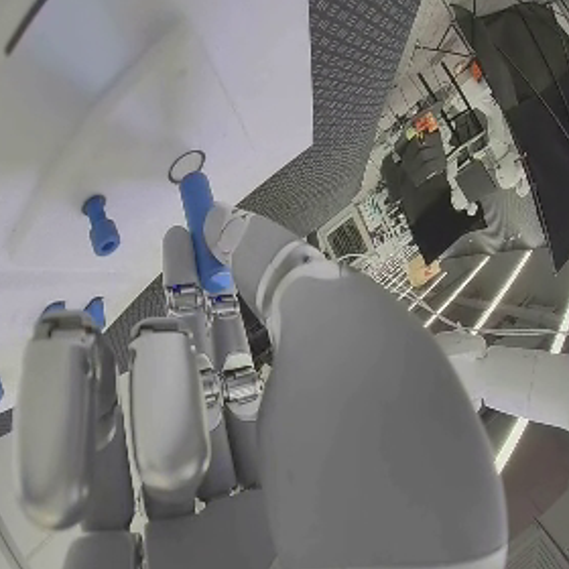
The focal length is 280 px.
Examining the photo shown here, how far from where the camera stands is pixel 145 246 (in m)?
0.183

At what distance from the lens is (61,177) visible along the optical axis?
86 mm

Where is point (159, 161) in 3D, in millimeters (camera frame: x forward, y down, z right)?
(123, -49, -60)

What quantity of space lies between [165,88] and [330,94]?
128mm

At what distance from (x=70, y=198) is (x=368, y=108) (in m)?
0.241

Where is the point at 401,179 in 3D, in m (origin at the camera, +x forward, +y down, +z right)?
(1.771, -0.593, 0.798)

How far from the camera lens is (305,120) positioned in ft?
0.625

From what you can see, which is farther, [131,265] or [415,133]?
[415,133]

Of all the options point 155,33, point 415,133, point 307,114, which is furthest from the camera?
point 415,133

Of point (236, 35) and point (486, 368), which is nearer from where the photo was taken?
point (236, 35)

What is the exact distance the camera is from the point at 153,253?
19.9 cm

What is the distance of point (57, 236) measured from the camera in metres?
0.107

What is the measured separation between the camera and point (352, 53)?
15.1 cm

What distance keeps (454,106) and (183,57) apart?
7.697ft

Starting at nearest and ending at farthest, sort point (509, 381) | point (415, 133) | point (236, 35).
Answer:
1. point (236, 35)
2. point (509, 381)
3. point (415, 133)

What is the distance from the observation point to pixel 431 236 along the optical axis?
2.537 meters

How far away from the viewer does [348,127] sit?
0.814 ft

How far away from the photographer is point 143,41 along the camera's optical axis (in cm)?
6.9

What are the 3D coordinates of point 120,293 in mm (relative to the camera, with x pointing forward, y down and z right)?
(217, 4, -143)

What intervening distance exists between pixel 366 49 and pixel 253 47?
0.305ft

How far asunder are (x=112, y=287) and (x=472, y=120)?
2218 millimetres

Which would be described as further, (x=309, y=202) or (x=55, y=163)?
(x=309, y=202)

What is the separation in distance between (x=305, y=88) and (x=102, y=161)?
0.119 m
